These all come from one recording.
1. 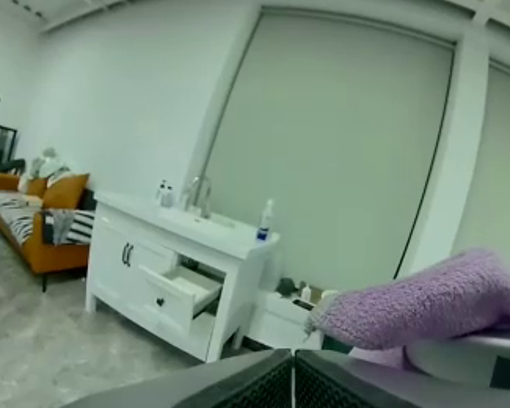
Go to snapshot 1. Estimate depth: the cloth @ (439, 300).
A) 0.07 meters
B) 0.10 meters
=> A)
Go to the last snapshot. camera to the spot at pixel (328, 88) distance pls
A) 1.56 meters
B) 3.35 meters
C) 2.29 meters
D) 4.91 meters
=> A)
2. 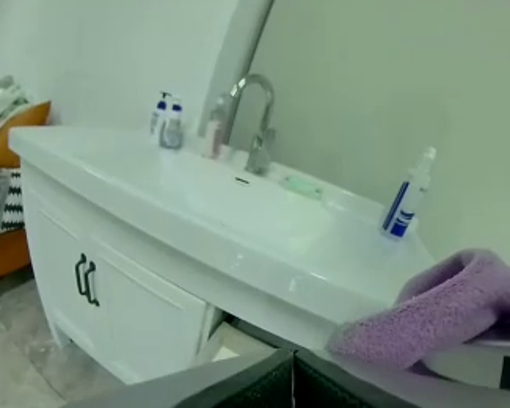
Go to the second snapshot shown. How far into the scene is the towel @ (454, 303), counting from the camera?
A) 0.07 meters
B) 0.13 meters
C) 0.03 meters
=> A)
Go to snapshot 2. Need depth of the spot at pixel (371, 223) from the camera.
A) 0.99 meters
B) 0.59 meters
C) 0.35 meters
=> B)
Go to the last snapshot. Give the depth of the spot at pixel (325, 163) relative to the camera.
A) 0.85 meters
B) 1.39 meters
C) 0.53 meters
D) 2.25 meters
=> A)
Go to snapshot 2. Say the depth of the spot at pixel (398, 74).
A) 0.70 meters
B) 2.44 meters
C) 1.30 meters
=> A)
